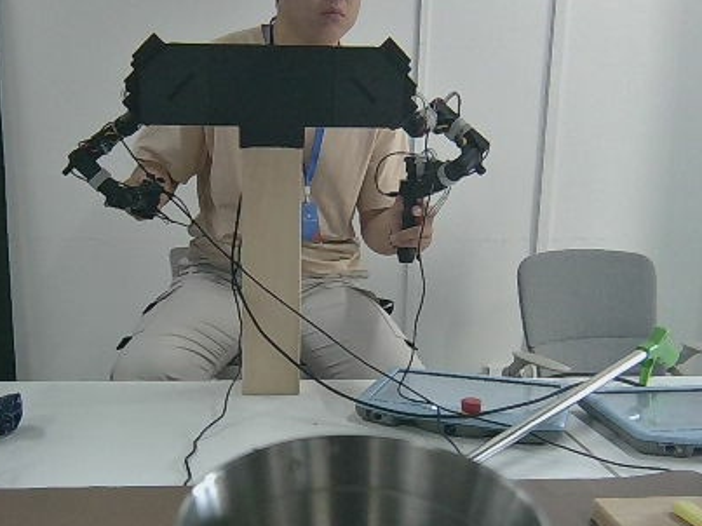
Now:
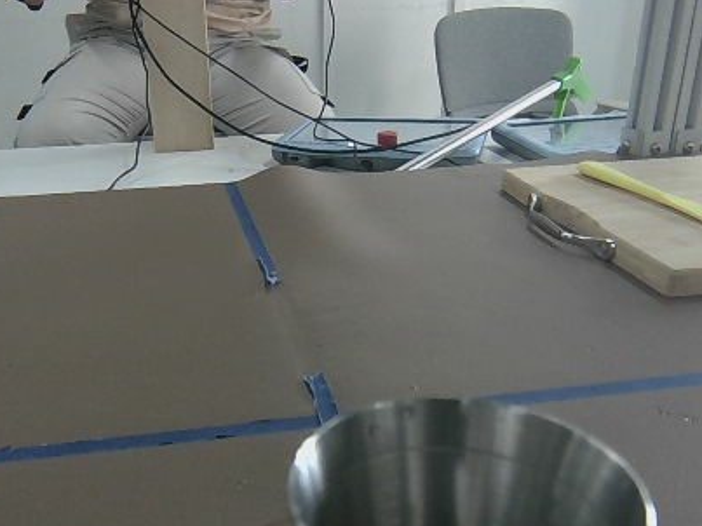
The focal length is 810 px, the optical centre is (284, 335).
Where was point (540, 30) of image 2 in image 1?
[624, 271]
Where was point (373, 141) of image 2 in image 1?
[457, 408]
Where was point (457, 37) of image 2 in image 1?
[539, 276]
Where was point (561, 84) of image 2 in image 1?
[647, 354]
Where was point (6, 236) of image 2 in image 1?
out of view
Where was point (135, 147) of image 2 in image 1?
[223, 389]
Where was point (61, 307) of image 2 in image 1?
out of view
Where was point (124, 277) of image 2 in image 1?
out of view
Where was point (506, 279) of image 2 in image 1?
out of view
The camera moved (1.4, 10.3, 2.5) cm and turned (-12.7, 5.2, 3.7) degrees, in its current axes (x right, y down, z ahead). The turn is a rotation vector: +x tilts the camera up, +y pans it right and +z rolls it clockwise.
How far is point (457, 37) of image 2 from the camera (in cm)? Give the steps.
Match in image 1: (539, 276)
Lens distortion: small
Corrected for the turn = (539, 276) rotated by (12.7, -5.2, -3.7) degrees = (459, 79)
Parallax in y = 79 − 37 = 42 px
Pixels from centre = 79 − 335 = -256 px
Depth = (focal length × move down − pixels from centre × move ahead) ÷ parallax = (810 × 10.3 − (-256) × 2.5) ÷ 42 = (8343 − (-640)) ÷ 42 = 8983 ÷ 42 = 213.9 cm
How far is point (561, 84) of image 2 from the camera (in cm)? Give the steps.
Match in image 1: (647, 354)
Lens distortion: small
Corrected for the turn = (647, 354) rotated by (12.7, -5.2, -3.7) degrees = (563, 154)
Parallax in y = 154 − 84 = 70 px
Pixels from centre = 154 − 335 = -181 px
Depth = (focal length × move down − pixels from centre × move ahead) ÷ parallax = (810 × 10.3 − (-181) × 2.5) ÷ 70 = (8343 − (-452.5)) ÷ 70 = 8795.5 ÷ 70 = 125.7 cm
